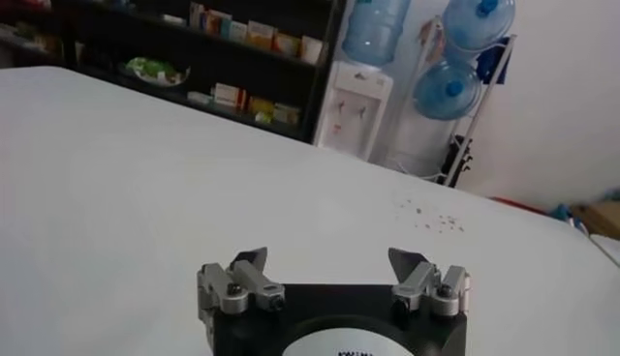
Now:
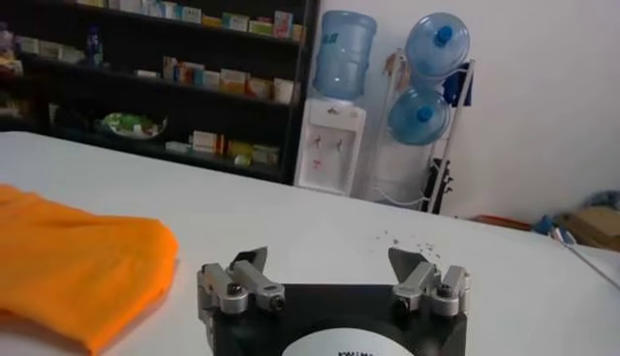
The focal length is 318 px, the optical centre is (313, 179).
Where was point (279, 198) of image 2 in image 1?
[306, 158]
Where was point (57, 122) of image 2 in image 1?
[83, 61]
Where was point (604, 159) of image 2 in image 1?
out of view
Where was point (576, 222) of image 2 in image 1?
[592, 215]
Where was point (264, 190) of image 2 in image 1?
[292, 148]
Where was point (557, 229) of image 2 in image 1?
[571, 219]
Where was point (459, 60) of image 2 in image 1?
[499, 34]
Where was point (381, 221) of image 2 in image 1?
[404, 190]
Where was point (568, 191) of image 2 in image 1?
[589, 182]
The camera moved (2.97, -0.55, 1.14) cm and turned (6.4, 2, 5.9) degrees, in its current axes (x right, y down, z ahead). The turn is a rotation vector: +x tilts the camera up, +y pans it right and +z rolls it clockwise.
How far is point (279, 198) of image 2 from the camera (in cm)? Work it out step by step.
Match in image 1: (306, 158)
Lens distortion: small
With the camera's turn undone = (306, 158) rotated by (-6.4, -2, -5.9) degrees = (295, 195)
Parallax in x = 295 - 279 = 16 px
Pixels from centre = 295 - 313 = -18 px
Depth = (focal length × move right - pixels from centre × move ahead) / parallax = (318 × 2.97 - (-18) × 1.14) / 16 = (944.46 - (-20.52)) / 16 = 964.98 / 16 = 60.3 cm
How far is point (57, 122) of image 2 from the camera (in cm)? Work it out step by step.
Match in image 1: (83, 61)
Lens distortion: small
With the camera's turn undone = (83, 61) rotated by (-6.4, -2, -5.9) degrees = (64, 122)
Parallax in x = 64 - 57 = 7 px, too small to triangulate
Depth ≈ 189.4 cm
